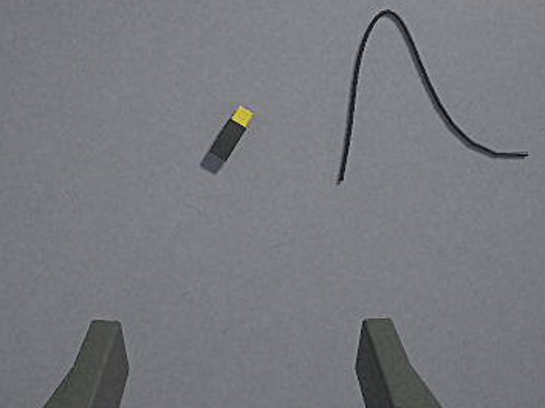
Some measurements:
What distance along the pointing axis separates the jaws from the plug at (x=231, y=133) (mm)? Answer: Roughly 227 mm ahead of the tips.
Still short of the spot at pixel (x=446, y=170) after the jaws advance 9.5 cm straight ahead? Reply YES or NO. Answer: YES
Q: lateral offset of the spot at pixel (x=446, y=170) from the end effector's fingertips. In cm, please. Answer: Roughly 16.1 cm right for the spot at pixel (x=446, y=170).
